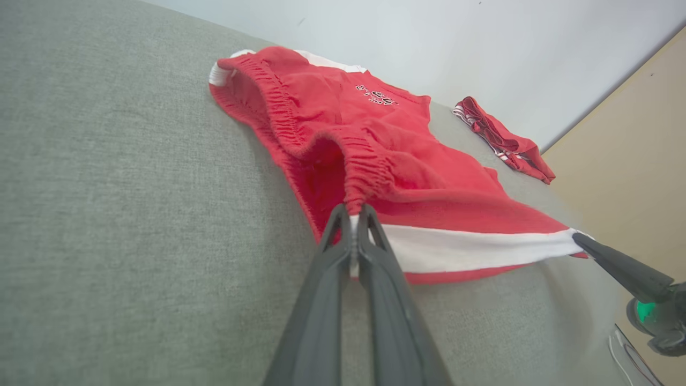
If I drew a straight line from the surface at (74, 131) to the surface at (627, 151), how long would it be in inches?

53.6 inches

Tell me the distance from the viewpoint to the red garment at (504, 141). In inches, please.

17.6 inches

Quick one: the surface at (248, 312) nearer the lens than the surface at (293, 208)? (yes/no)

yes

How far into the scene is the surface at (74, 131), counting from the camera in inches?

5.2 inches

What's the camera depth reading for the surface at (566, 54) in inches?

31.8 inches

Range to the surface at (627, 151) in inches?

33.8 inches

What distance separates the surface at (222, 129) from the camera in inches?

7.1 inches

